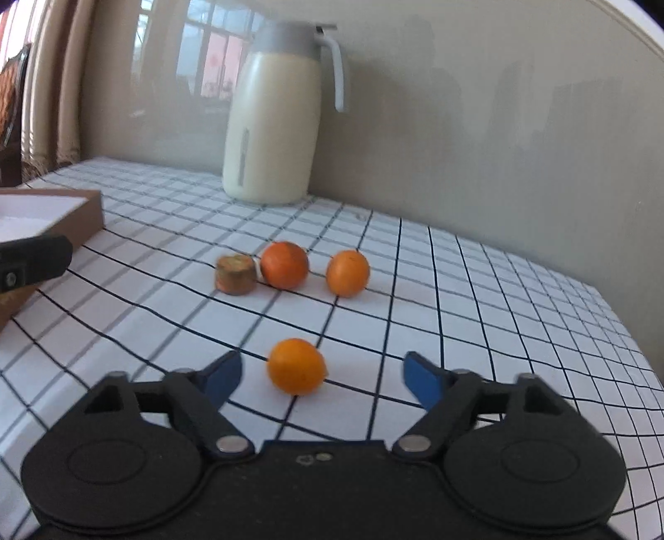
Measured from the camera, the farther of the surface at (125, 249) and the surface at (370, 81) is the surface at (370, 81).
Subtracting the depth of the surface at (526, 381) from that of the wall at pixel (387, 124) gives 35.4cm.
The depth of the surface at (450, 83) is 37.5cm.
